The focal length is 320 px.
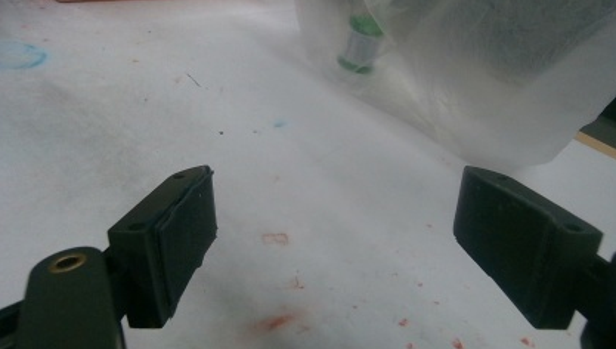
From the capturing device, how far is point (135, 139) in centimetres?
20.6

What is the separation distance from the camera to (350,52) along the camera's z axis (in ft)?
1.031

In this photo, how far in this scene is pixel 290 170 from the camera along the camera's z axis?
0.720ft

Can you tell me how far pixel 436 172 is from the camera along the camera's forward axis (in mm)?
256

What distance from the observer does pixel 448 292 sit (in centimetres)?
17.7

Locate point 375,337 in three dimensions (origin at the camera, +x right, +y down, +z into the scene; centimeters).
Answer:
(3.2, 7.7, 15.0)

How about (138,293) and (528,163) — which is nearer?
(138,293)

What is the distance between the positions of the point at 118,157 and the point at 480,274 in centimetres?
22.9

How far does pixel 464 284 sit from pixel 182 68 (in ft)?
0.894

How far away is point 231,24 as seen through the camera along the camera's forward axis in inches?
14.84

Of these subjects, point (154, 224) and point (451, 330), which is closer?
point (154, 224)

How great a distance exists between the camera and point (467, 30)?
22.6cm

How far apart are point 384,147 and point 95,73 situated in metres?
0.237

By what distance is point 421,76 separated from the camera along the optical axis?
0.283 meters

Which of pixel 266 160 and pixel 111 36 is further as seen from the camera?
pixel 111 36

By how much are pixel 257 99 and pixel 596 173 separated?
330 mm

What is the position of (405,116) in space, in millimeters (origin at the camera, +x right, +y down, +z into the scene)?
(92, -55, 300)
